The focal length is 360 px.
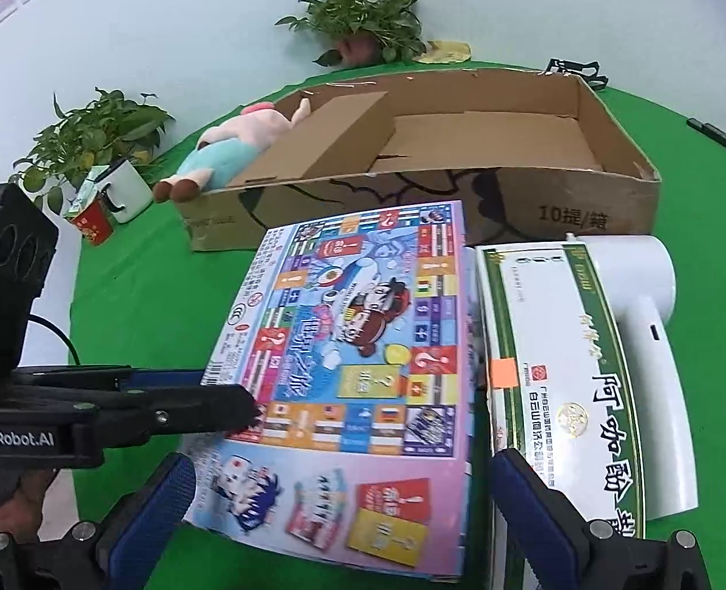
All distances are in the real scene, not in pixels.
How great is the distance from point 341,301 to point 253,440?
85mm

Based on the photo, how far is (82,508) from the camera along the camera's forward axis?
0.576 feet

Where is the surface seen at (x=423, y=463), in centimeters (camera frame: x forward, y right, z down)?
(11.9, 2.4, 6.2)

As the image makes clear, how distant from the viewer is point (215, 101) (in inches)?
41.99

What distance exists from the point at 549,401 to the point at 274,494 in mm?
124

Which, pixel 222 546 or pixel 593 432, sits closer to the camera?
pixel 593 432

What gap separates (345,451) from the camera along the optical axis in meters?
0.131

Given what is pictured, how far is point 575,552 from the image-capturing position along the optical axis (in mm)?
53

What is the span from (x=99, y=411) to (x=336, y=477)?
4.20 inches

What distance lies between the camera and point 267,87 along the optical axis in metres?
1.142

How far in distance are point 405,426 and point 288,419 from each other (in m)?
0.054

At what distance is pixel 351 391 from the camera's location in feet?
0.489

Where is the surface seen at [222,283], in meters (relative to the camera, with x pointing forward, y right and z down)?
(0.342, -0.145, -0.015)

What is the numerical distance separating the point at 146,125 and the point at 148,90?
29.7 centimetres

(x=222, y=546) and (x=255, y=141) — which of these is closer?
(x=222, y=546)

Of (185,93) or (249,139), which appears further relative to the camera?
(185,93)

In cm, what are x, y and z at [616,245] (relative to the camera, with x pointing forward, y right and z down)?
(18.2, 16.5, -3.9)

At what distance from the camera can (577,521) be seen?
63 millimetres

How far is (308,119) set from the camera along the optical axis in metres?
0.433

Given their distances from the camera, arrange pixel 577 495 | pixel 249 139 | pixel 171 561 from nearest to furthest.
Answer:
1. pixel 577 495
2. pixel 171 561
3. pixel 249 139

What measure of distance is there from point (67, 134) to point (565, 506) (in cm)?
126.6

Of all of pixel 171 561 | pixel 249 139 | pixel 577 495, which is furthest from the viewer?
pixel 249 139

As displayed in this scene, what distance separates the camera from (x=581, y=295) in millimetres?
158
